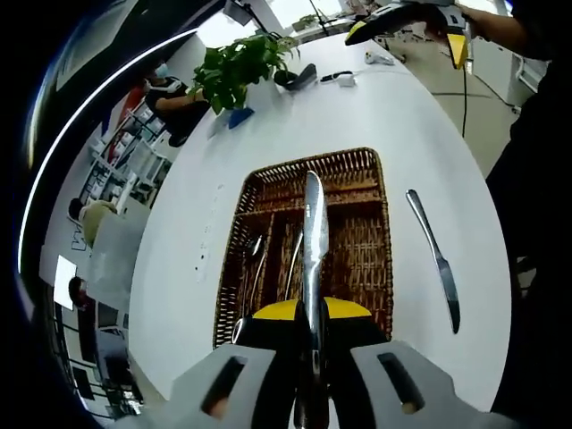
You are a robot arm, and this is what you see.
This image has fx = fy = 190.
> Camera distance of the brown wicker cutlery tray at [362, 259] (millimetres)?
Its depth is about 249 millimetres.
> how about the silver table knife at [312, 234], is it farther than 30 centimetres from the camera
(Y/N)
N
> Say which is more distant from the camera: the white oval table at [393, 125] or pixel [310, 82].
Pixel [310, 82], by depth.
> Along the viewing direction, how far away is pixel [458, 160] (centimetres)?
Roughly 24.3 centimetres.
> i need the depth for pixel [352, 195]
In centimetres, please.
The camera is 29.5 centimetres from pixel [352, 195].
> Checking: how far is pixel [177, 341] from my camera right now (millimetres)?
Around 317 millimetres.
